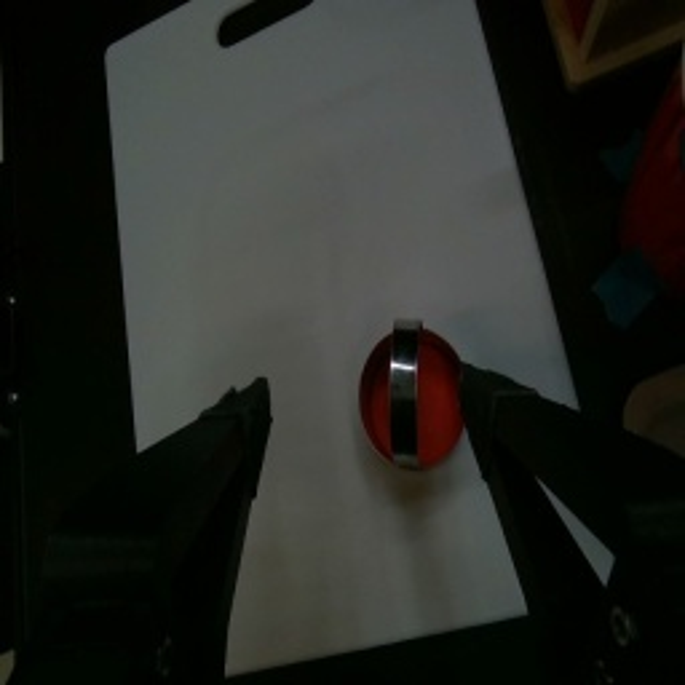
- Compare the depth of the spot at pixel (x=365, y=36) and the spot at pixel (x=488, y=523). Which is farther?
- the spot at pixel (x=365, y=36)
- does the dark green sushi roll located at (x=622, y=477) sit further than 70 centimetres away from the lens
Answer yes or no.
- dark green sushi roll not visible
- Can the camera see the white board right now? Answer yes or no.
- yes
